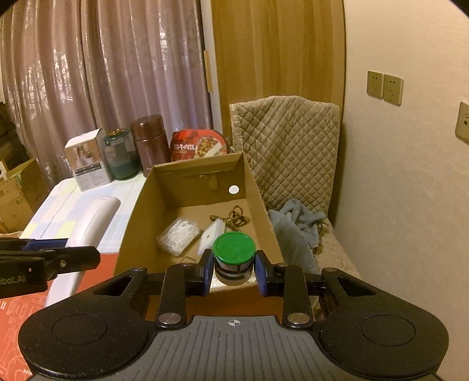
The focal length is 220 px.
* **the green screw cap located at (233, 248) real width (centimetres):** 2.7
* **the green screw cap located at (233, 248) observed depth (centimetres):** 13.8
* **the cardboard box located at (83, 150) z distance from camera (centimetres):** 60.1
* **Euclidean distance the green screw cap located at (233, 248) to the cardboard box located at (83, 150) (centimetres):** 71.5
